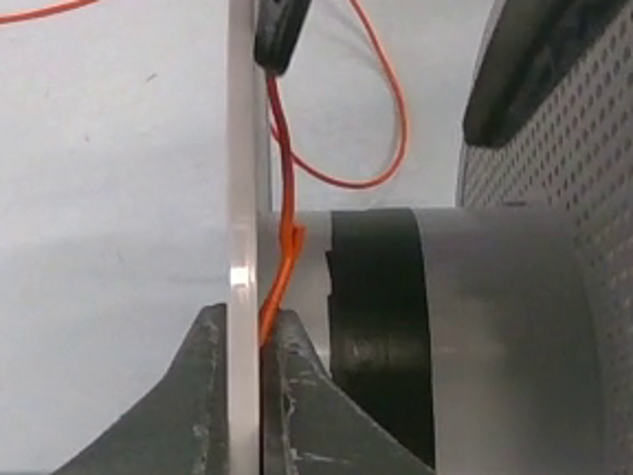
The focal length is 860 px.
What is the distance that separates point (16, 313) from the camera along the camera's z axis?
1.024 ft

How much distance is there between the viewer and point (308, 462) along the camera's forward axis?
84 mm

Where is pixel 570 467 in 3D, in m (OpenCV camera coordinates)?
(0.045, 0.041, 0.156)

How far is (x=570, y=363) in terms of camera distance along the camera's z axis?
6.32 inches

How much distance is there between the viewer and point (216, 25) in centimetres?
33.2

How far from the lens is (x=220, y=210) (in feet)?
1.032

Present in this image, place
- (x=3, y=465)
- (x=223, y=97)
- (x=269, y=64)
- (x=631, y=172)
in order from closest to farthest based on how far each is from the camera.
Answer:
(x=269, y=64), (x=631, y=172), (x=3, y=465), (x=223, y=97)

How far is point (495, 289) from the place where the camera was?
168 mm

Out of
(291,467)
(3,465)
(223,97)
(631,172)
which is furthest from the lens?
(223,97)

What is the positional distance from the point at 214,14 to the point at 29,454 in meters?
0.179

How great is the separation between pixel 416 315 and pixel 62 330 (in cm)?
18.3

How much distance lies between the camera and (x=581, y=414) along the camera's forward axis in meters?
0.158

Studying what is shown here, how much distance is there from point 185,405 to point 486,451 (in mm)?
75

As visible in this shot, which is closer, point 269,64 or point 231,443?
point 231,443

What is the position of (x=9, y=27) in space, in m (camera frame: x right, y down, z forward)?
(-0.125, -0.086, 0.341)

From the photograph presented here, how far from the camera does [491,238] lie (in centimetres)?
17.7

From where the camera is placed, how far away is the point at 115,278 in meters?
0.312

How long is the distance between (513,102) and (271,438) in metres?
0.057

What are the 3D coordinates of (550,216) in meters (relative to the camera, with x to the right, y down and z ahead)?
(0.047, -0.004, 0.177)

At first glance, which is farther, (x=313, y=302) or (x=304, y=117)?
(x=304, y=117)

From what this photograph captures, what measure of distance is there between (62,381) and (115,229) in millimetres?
58

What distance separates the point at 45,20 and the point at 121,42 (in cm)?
3.5

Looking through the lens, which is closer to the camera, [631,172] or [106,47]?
[631,172]
